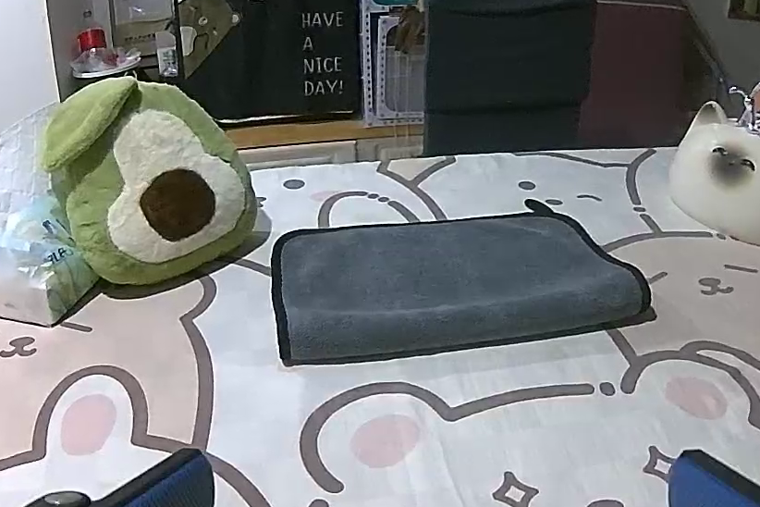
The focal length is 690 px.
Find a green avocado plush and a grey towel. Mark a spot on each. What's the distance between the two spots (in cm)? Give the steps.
Green avocado plush: at (153, 185), depth ≈ 55.5 cm
Grey towel: at (435, 285), depth ≈ 57.9 cm
Offset in the image plane ≈ 25.8 cm
Depth offset = 57.9 - 55.5 = 2.4 cm
Straight-line distance = √(offset in the image plane² + depth offset²) = √(25.8² + 2.4²) = 25.9 cm
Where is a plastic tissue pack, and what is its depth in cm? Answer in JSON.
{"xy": [29, 273], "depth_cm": 50.5}
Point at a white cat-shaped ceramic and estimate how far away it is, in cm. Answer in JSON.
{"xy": [743, 185], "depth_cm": 66.4}
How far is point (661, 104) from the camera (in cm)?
223.4
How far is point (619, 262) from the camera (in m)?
0.60
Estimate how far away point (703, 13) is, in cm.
229.5
